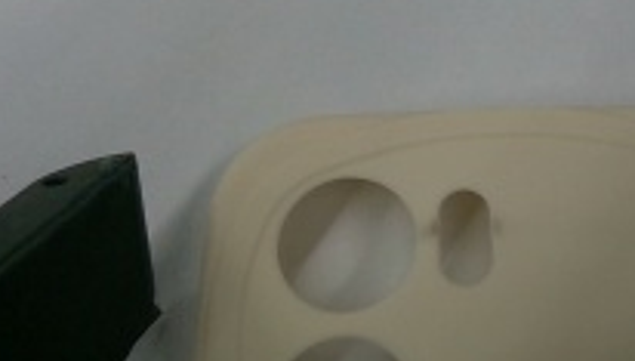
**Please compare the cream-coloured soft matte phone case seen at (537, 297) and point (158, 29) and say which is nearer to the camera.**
cream-coloured soft matte phone case seen at (537, 297)

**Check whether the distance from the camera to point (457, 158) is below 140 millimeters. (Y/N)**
Y

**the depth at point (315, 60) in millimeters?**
115

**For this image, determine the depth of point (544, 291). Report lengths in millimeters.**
87

